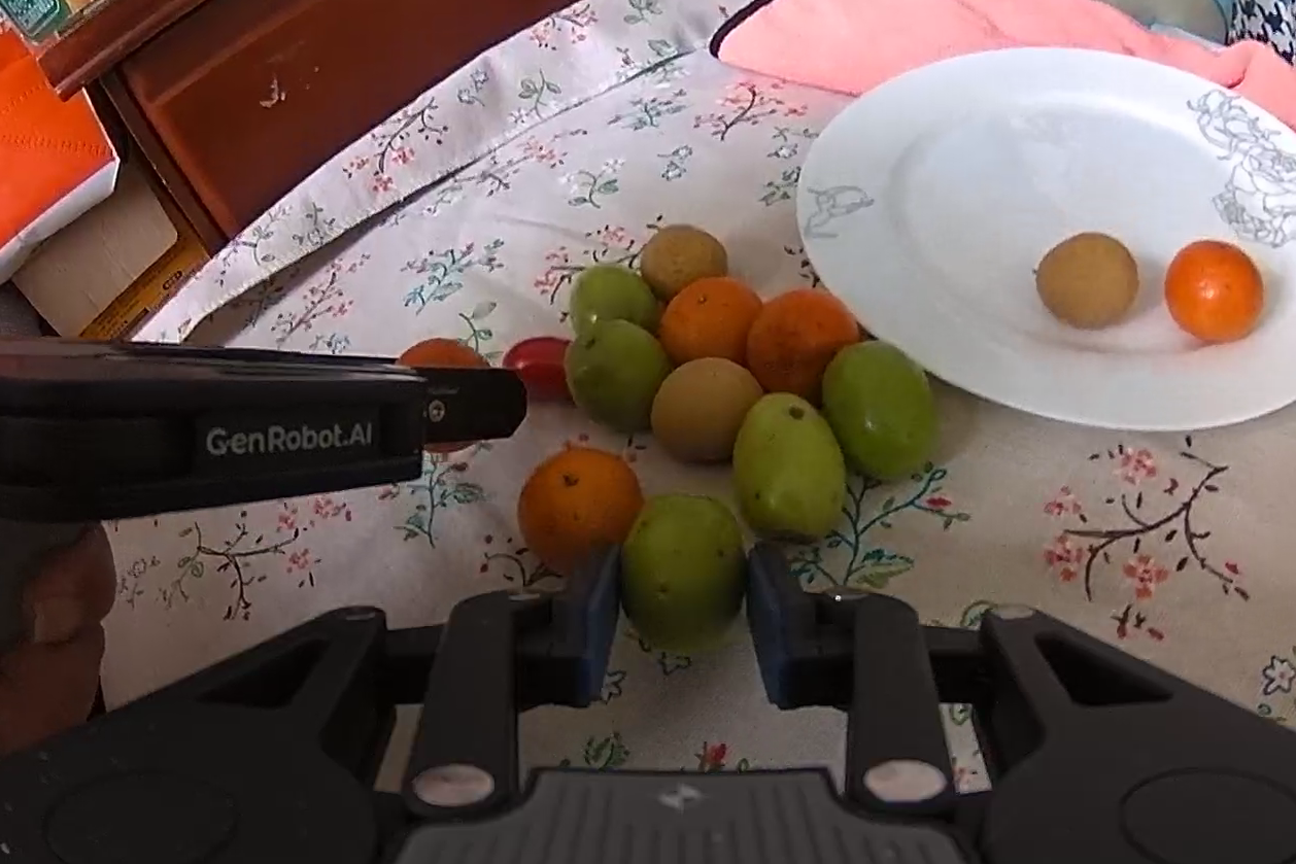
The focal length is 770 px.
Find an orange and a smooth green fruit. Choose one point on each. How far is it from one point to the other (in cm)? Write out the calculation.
Orange: at (582, 497), depth ≈ 18.4 cm
Smooth green fruit: at (880, 400), depth ≈ 18.0 cm
Gap across the image ≈ 7.6 cm
Depth gap = 18.4 - 18.0 = 0.4 cm
Distance = √(gap across the image² + depth gap²) = √(7.6² + 0.4²) = 7.6 cm
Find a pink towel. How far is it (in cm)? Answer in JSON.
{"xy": [851, 24], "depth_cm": 32.8}
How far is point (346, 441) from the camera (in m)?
0.11
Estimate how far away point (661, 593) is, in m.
0.13
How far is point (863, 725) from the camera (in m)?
0.07
